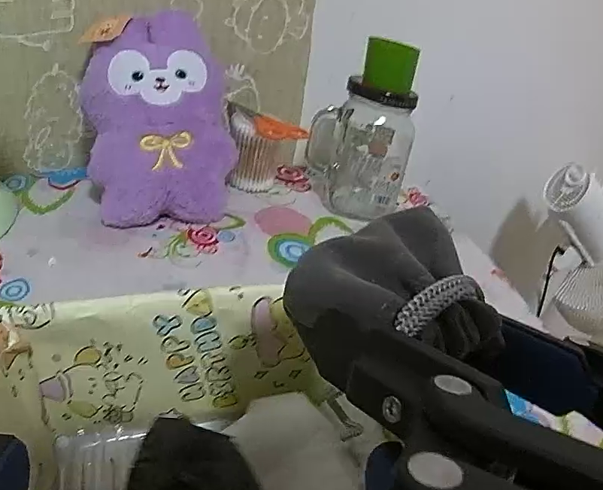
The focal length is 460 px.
Q1. Is distance camera to the white folded cloth at (303, 465) smaller than 11 centimeters? Reply YES or NO.
A1. NO

Q2. What is the distance between the camera and the yellow cartoon-print box at (113, 345)? (in centimeters) Reply in plain English.
A2. Its depth is about 18.1 centimeters.

Q3. Which is nearest the camera out of the point at (34, 108) and the grey drawstring pouch at (378, 269)? Reply in plain English.
A3. I'd say the grey drawstring pouch at (378, 269).

Q4. How far does the point at (577, 409) sit from the grey drawstring pouch at (378, 269)? (in centimeters) Reply in plain English.
A4. Around 6.6 centimeters, point to point.

